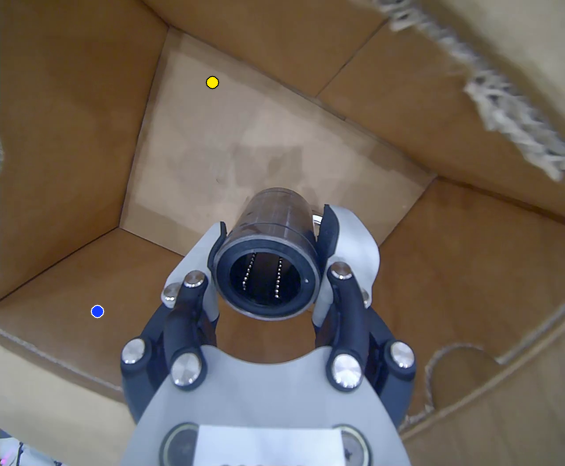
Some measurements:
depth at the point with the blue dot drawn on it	16.9 cm.
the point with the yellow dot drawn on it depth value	18.5 cm.
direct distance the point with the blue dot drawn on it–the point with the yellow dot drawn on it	22.2 cm.
